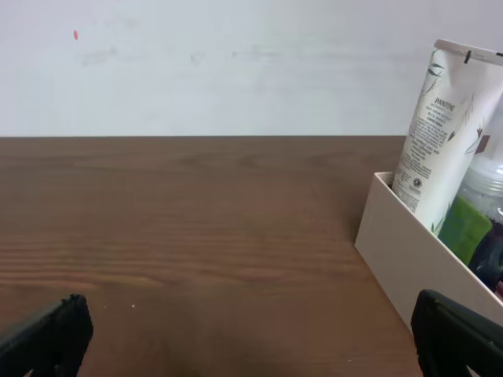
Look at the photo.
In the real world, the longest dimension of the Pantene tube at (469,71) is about 12.7 centimeters.
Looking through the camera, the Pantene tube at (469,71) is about 23.8 centimeters away.
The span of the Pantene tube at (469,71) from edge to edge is 5.4 centimeters.
